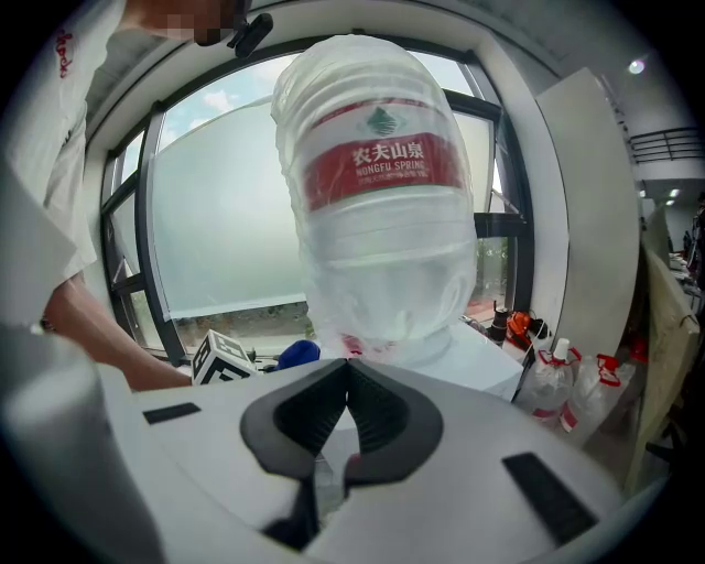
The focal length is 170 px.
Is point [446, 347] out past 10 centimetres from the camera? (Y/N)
Y
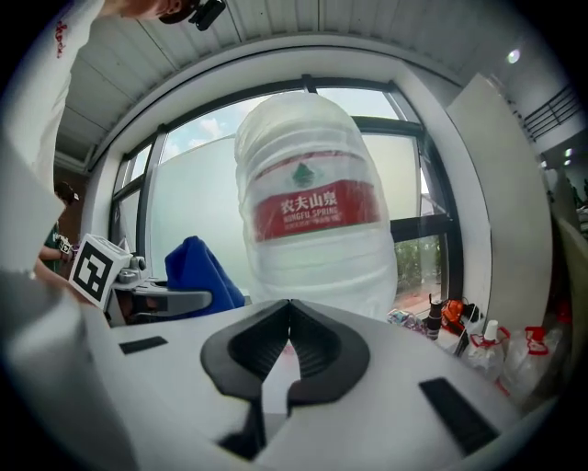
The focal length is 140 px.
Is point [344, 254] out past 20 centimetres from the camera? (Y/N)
N
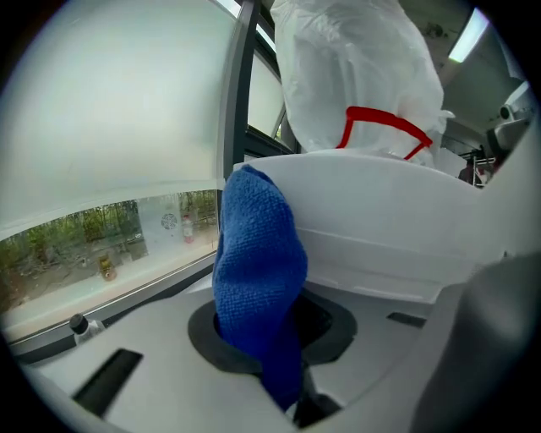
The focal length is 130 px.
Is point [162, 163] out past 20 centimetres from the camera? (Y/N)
Y
